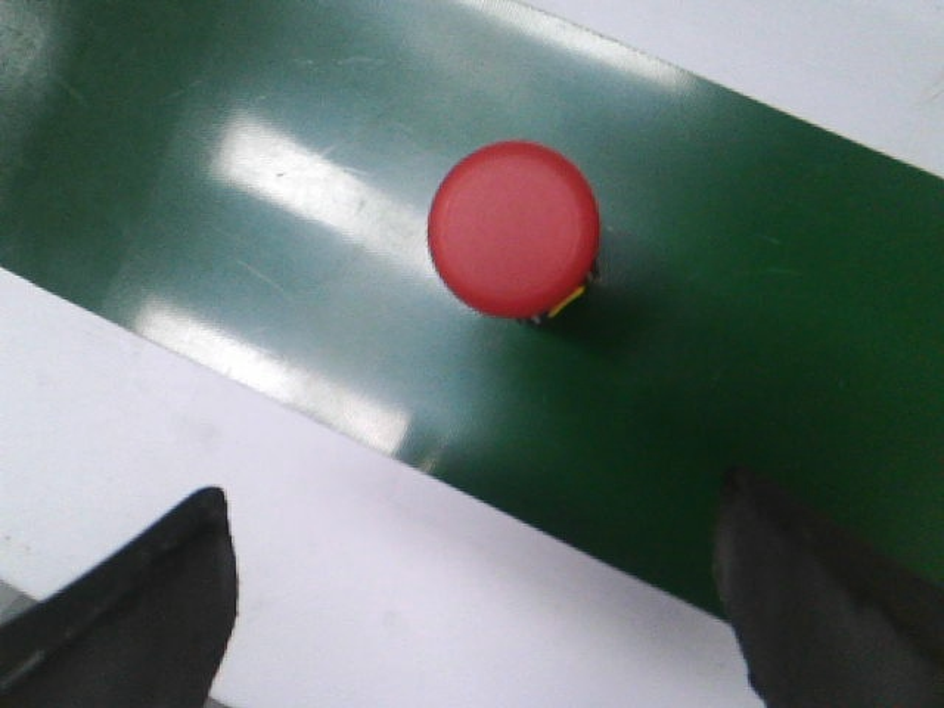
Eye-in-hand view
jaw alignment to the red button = right: 0.5 centimeters / up: 4.4 centimeters
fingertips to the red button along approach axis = 2.4 centimeters
